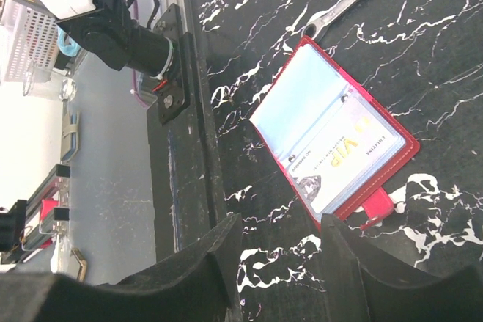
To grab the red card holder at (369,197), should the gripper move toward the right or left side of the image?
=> right
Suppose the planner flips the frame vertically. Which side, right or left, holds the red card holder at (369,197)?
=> right
